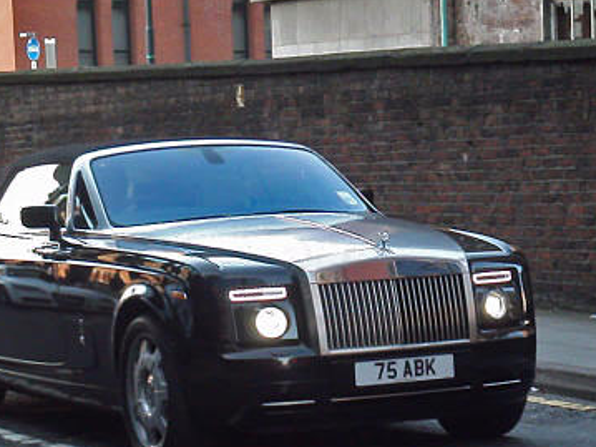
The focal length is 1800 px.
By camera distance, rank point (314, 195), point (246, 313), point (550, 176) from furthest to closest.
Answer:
point (550, 176)
point (314, 195)
point (246, 313)

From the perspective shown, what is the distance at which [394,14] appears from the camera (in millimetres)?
31941

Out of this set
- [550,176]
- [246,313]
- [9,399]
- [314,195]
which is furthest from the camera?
[550,176]

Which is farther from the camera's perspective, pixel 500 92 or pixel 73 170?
pixel 500 92

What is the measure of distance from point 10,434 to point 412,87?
305 inches

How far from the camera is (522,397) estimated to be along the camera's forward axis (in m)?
8.78

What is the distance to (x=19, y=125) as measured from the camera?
24139 millimetres

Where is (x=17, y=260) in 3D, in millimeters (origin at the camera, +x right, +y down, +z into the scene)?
(-1532, 200, 9934)

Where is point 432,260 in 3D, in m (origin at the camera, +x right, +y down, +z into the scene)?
(0.63, 0.17, 8.38)

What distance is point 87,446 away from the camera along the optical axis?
9331 mm

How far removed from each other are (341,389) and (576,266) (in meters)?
7.46

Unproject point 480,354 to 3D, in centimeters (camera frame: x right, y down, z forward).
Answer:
(86, 62, 841)

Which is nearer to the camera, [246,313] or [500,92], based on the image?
[246,313]

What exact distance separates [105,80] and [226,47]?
1837 inches

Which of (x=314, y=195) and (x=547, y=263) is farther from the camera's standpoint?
(x=547, y=263)

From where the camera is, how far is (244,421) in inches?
319

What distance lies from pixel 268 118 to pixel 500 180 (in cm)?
380

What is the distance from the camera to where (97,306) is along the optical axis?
29.4 feet

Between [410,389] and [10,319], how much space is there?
270 cm

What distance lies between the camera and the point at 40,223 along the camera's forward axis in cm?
958

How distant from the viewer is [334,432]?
949 centimetres

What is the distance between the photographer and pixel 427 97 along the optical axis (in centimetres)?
1658

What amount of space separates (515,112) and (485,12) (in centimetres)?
1414
